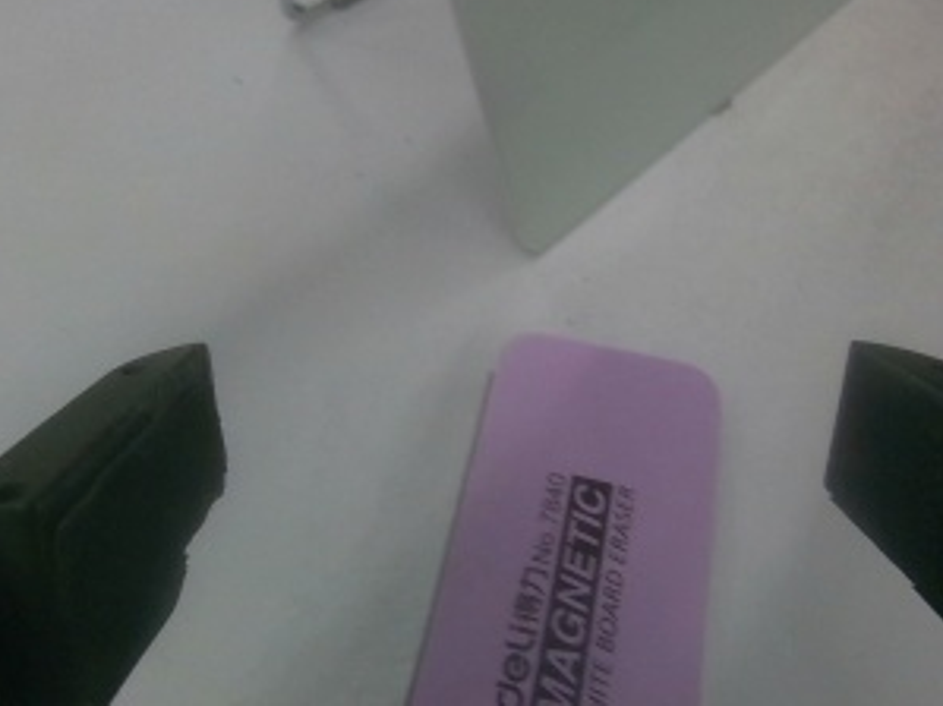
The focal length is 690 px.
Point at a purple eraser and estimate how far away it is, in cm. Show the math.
Pixel: (572, 603)
Opposite edges: (456, 519), (711, 539)
Apparent size = √((711 - 456)² + (539 - 519)²) = 256 px
True size ≈ 5.1 cm
Distance = focal length × true size / apparent size = 690 × 5.1 / 256 = 13.7 cm
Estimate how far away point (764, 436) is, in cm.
17.5
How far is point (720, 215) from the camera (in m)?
0.21
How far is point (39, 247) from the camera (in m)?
0.21
